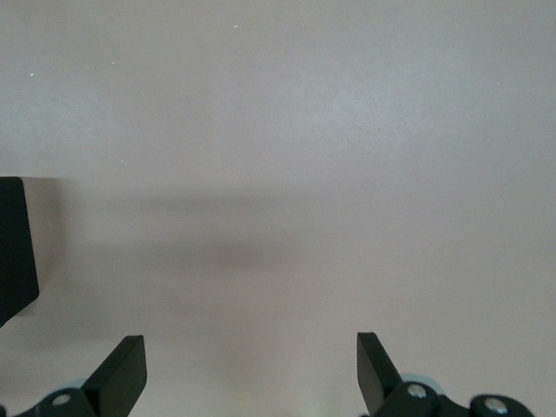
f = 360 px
Q1. Find the real distance, not the image one, between pixel 433,94 and pixel 76,72.
A1. About 564 mm, straight-line.

Q2. Find the real distance, not the image one, between pixel 208,81 and pixel 535,56.
A2. About 491 mm, straight-line.

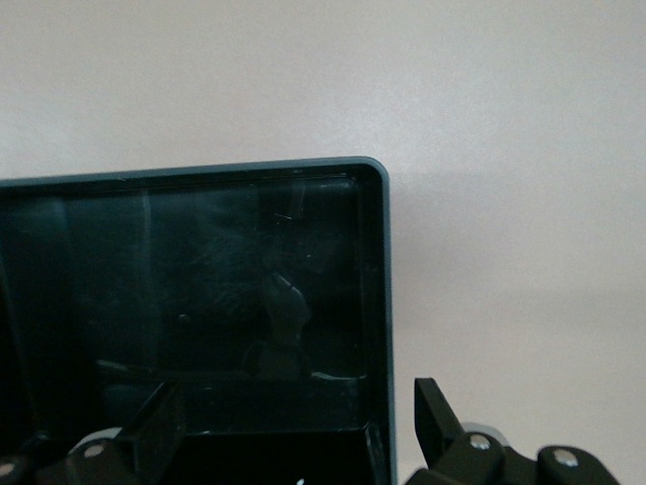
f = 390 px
Q3. Find the real distance, not the image one, between pixel 327,458 and pixel 443,400.
A3. About 223 mm, straight-line.

Q4. Find the real distance, not the image one, between pixel 580,92 and pixel 88,243.
A4. About 402 mm, straight-line.

